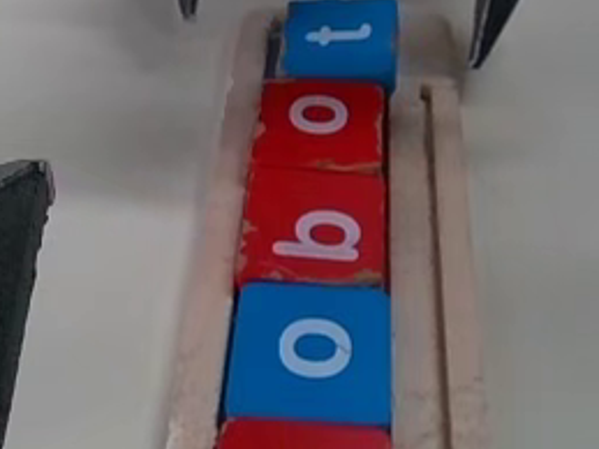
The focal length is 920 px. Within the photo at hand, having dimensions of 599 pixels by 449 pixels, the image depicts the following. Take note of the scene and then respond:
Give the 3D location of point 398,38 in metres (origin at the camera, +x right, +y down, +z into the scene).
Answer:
(0.028, -0.052, 0.251)

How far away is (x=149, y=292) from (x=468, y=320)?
6.7 cm

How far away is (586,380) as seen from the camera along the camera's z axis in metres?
0.19

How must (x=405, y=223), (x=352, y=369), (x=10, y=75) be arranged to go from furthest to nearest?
1. (x=10, y=75)
2. (x=405, y=223)
3. (x=352, y=369)

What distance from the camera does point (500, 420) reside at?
0.18 meters

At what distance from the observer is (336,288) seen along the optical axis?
19.0cm

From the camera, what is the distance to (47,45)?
250mm

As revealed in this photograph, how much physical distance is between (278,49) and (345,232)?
0.07 metres

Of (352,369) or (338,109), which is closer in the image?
(352,369)

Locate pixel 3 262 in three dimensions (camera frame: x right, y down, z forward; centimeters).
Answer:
(-2.8, 0.4, 8.7)

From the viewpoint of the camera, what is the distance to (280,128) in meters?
0.22

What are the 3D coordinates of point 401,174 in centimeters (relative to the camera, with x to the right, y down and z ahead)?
(2.4, -1.2, 21.7)

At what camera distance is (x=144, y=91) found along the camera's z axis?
239mm

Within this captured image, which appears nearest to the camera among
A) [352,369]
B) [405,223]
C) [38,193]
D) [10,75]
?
[38,193]

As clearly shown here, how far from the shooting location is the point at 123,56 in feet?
0.81

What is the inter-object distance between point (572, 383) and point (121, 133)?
0.397 ft

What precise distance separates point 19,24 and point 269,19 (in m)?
0.07

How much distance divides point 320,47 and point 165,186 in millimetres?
54

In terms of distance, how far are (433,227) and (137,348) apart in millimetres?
71

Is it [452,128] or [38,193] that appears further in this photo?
[452,128]

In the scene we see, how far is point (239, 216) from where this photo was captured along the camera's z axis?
0.682 feet

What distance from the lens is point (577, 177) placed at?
0.735 ft

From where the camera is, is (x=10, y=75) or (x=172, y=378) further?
(x=10, y=75)
